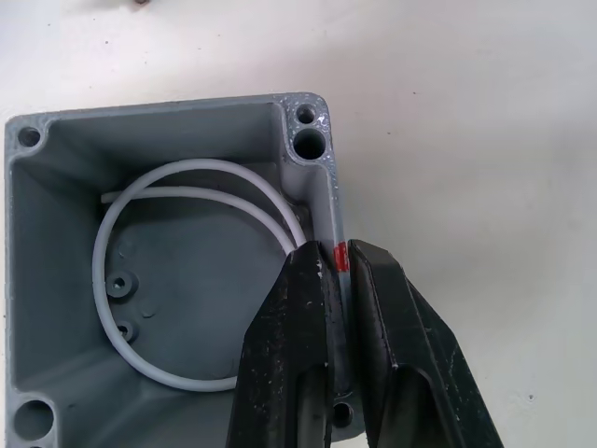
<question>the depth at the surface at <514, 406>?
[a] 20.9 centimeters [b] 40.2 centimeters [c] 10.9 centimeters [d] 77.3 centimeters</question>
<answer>[c]</answer>
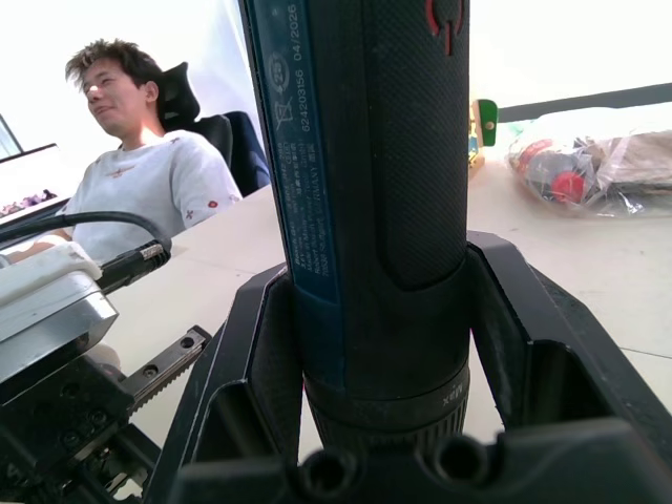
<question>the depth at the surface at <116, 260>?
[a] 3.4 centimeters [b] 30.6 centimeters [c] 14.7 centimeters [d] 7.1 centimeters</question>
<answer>[c]</answer>
